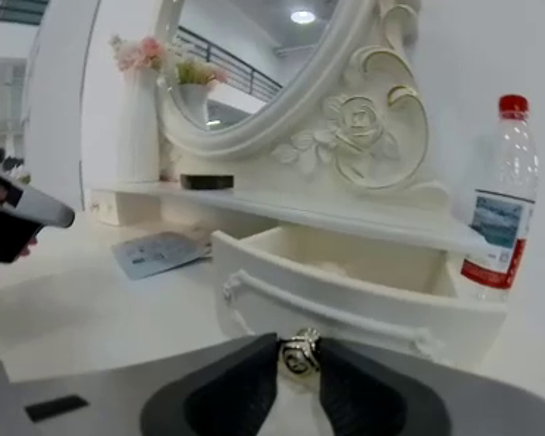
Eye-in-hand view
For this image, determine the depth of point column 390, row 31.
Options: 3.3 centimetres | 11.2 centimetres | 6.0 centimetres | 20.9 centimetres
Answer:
20.9 centimetres
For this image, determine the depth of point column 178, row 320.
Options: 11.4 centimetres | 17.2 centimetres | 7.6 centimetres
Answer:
17.2 centimetres
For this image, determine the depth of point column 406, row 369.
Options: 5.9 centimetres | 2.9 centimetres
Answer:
5.9 centimetres
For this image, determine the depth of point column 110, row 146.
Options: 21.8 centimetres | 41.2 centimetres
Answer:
41.2 centimetres
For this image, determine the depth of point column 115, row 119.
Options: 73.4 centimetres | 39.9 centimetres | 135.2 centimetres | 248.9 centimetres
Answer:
39.9 centimetres
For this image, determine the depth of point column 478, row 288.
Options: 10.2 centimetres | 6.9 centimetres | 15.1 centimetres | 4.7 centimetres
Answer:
15.1 centimetres
